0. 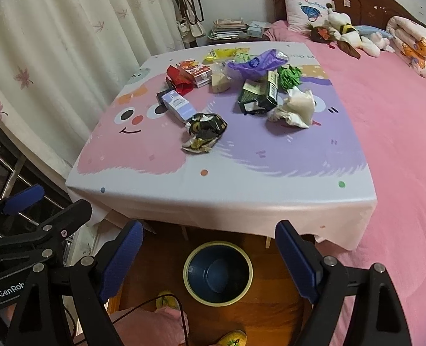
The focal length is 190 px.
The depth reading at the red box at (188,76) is 46 cm.
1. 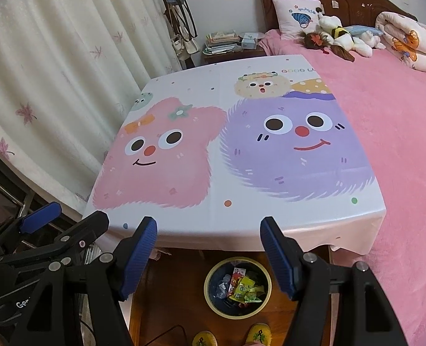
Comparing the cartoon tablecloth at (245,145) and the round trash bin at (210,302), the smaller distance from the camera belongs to the cartoon tablecloth.
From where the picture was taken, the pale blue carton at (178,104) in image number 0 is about 38 cm away.
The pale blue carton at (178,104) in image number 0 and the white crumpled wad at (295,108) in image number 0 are 24 cm apart.
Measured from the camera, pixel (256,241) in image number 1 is 32 cm away.
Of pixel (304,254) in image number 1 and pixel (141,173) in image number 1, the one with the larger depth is pixel (141,173) in image number 1.
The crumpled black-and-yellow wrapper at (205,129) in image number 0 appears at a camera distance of 31 cm.
